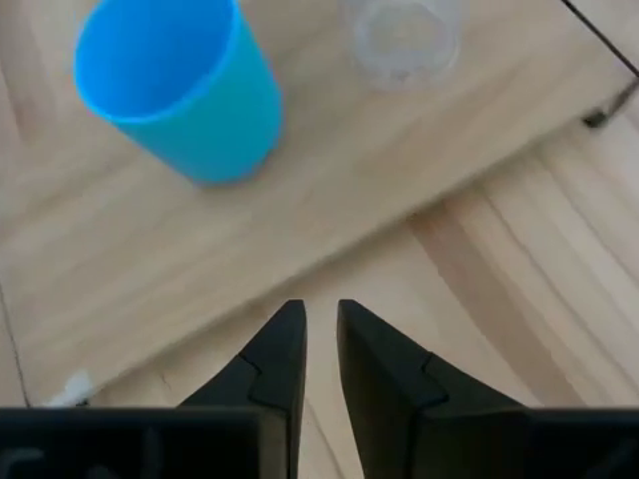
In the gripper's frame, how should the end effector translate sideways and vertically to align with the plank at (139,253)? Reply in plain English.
In the gripper frame, pointing the fingers straight at the plank at (139,253) calls for a shift of 4.3 in left and 2.0 in down.
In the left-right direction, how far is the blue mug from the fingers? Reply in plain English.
In the left-right direction, the blue mug is displaced from the claw by 3.0 in left.
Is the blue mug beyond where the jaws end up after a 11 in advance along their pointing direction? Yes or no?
no
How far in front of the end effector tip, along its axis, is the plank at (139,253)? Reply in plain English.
To be level with the plank at (139,253), the gripper must still advance 6.6 in.
